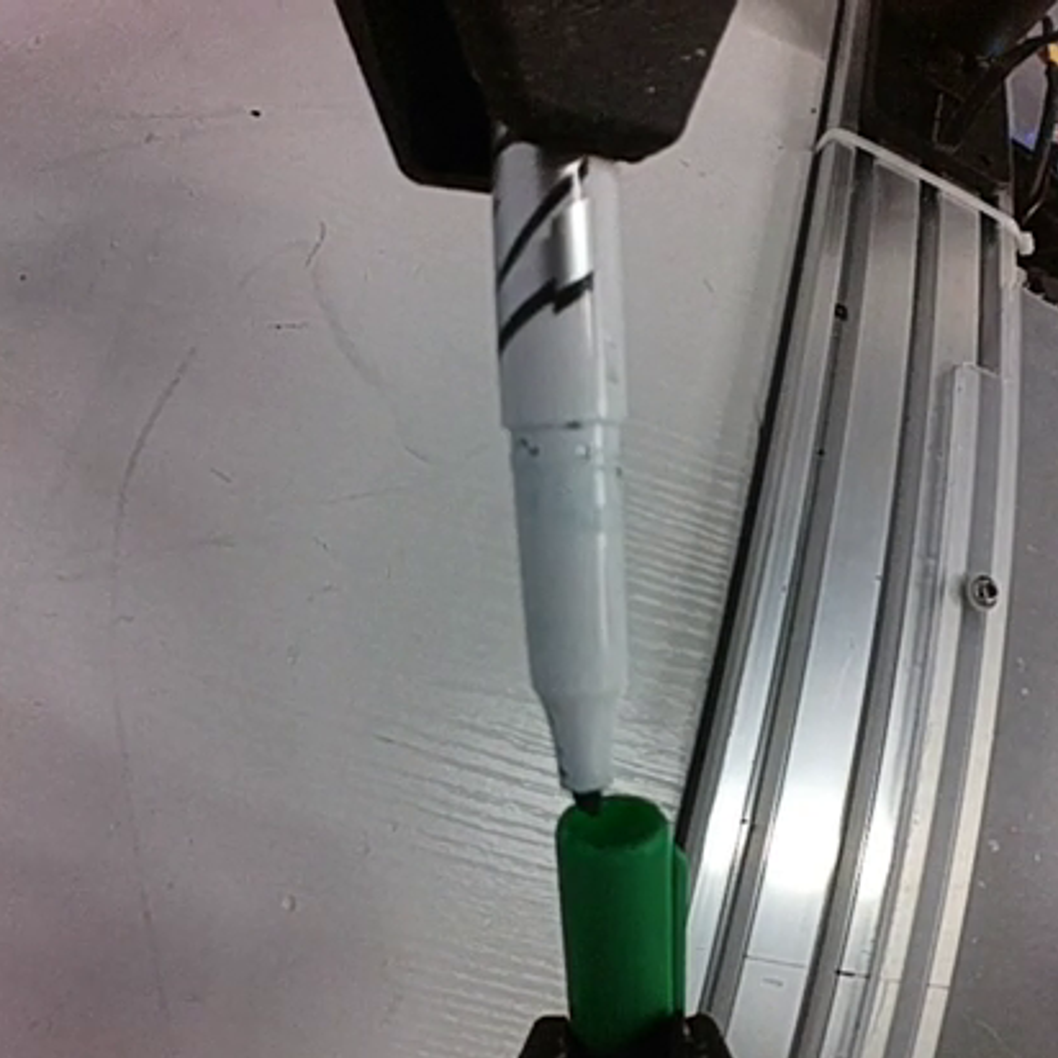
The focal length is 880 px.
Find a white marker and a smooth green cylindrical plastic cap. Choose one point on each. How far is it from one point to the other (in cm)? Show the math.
White marker: pixel (555, 204), depth ≈ 5.9 cm
Smooth green cylindrical plastic cap: pixel (622, 871), depth ≈ 7.6 cm
Difference in the image plane ≈ 5.3 cm
Depth difference = 7.6 - 5.9 = 1.7 cm
Straight-line distance = sqrt(difference in the image plane^2 + depth difference^2) = sqrt(5.3^2 + 1.7^2) = 5.6 cm
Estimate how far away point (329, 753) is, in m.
0.21
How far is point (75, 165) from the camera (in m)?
0.22
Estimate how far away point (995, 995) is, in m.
0.24
